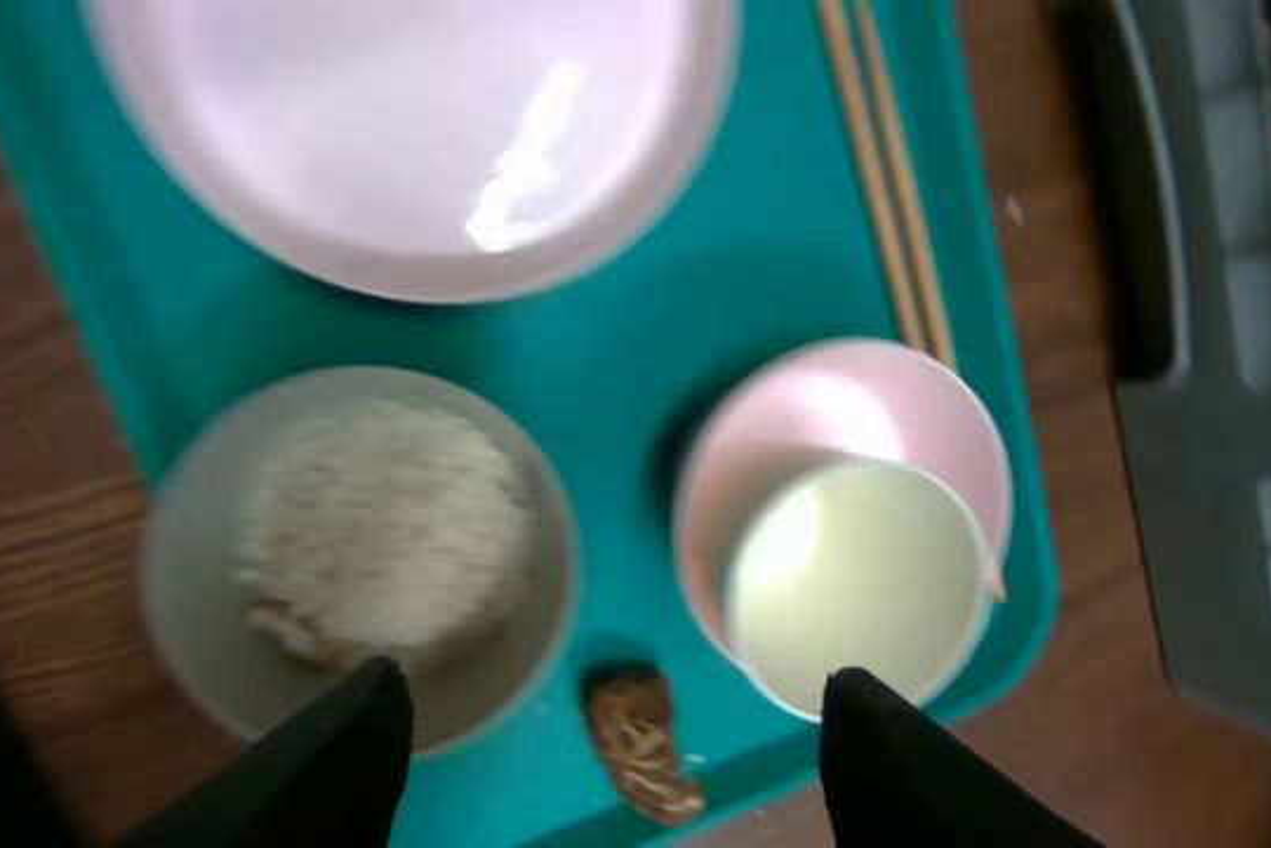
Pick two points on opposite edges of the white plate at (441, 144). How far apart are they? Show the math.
Real size ≈ 16.5 cm
Edge pixels: (156, 151), (704, 151)
Size in the image = 704 - 156 = 548 px
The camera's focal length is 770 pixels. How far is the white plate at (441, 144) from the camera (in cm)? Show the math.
Distance from the camera = focal length * real size / size in the image = 770 * 16.5 / 548 = 23.2 cm
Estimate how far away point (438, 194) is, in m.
0.251
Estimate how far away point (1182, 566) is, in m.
0.321
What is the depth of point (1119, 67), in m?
0.276
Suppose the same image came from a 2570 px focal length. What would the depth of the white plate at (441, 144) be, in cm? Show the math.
Distance from the camera = focal length * real size / size in the image = 2570 * 16.5 / 548 = 77.4 cm
